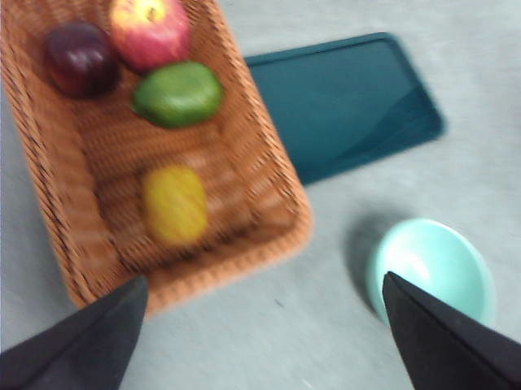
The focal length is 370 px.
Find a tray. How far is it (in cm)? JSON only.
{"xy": [345, 101], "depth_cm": 45.0}
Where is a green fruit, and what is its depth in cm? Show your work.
Position in the image: (178, 94)
Opposite edges: (132, 107), (221, 85)
Size in pixels = sqrt((221 - 132)^2 + (107 - 85)^2) = 92 px
Physical size ≈ 8.3 cm
Depth = focal length * physical size / size in pixels = 370 * 8.3 / 92 = 33.4 cm
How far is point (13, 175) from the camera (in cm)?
32.4
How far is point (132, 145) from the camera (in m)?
0.351
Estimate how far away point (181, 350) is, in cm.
31.9
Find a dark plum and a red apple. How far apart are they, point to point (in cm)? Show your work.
Dark plum: pixel (79, 58), depth ≈ 30.6 cm
Red apple: pixel (151, 32), depth ≈ 32.0 cm
Gap across the image ≈ 6.1 cm
Depth gap = 32.0 - 30.6 = 1.4 cm
Straight-line distance = sqrt(gap across the image^2 + depth gap^2) = sqrt(6.1^2 + 1.4^2) = 6.3 cm
